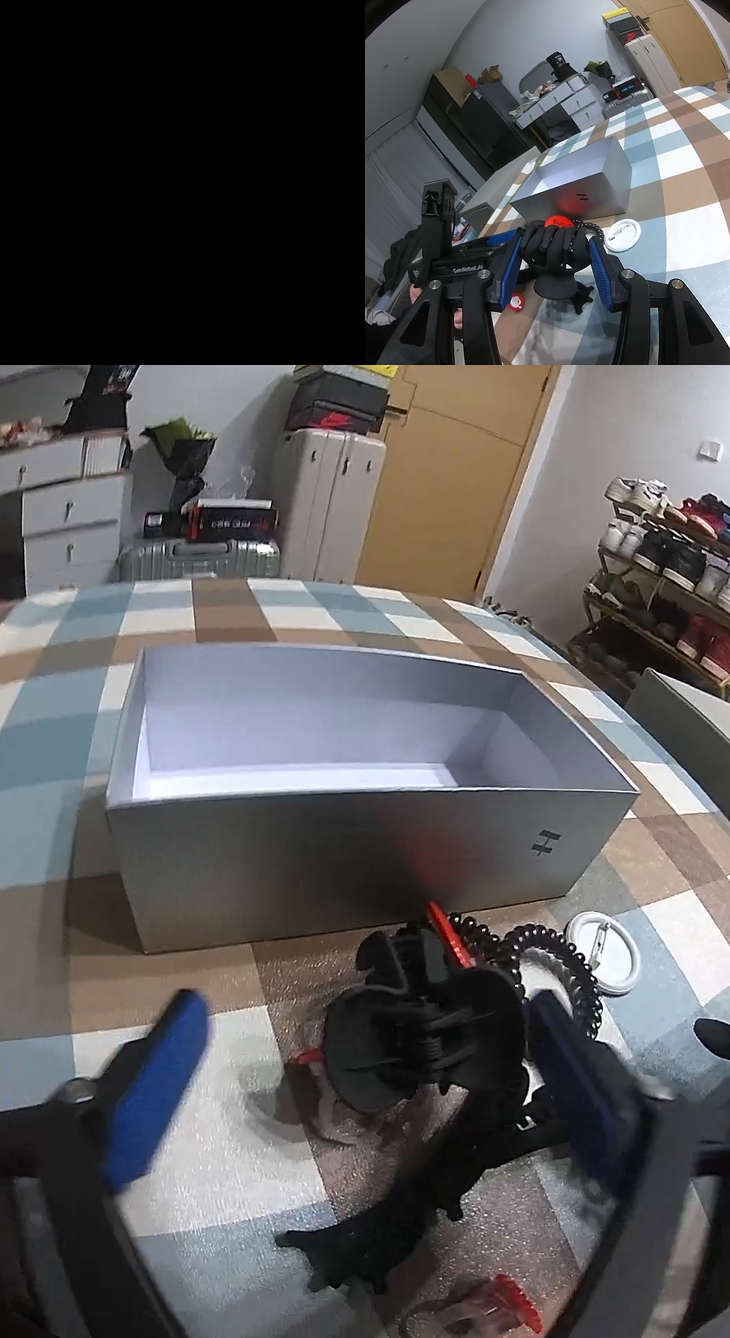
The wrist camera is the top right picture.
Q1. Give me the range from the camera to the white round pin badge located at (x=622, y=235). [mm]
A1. 167 mm

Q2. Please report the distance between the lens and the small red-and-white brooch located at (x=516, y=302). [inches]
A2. 6.8 in

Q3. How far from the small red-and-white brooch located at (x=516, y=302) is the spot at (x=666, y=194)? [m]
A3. 0.224 m

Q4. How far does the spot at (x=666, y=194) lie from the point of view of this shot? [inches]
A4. 6.6 in

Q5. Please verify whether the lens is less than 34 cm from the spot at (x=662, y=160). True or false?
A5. True

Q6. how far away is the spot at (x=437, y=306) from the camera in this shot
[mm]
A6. 46 mm

